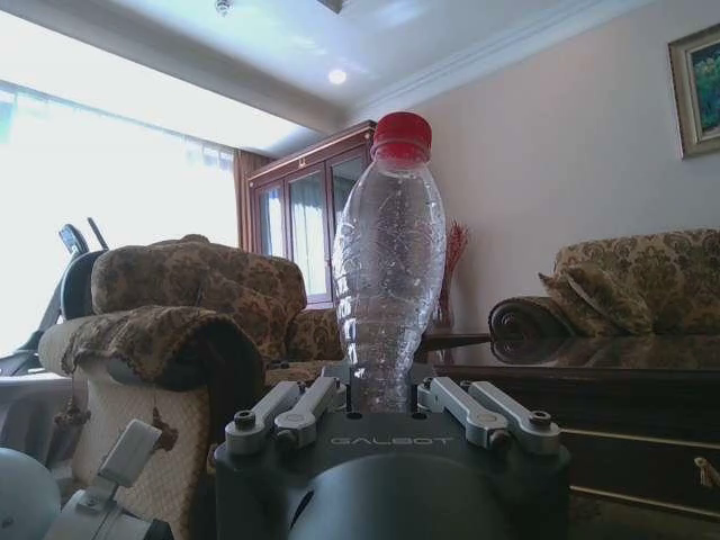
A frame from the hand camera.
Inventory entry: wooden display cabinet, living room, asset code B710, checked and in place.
Is the small ceiling light at (338, 78) nearer than 5 metres to the camera or not?
Yes.
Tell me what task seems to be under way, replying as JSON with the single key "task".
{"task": "holding a clear plastic bottle"}
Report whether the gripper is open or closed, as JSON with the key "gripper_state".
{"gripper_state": "closed"}
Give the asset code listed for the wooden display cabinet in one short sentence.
The cabinet's asset code is B710.
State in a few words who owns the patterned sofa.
Can't tell from the photo.
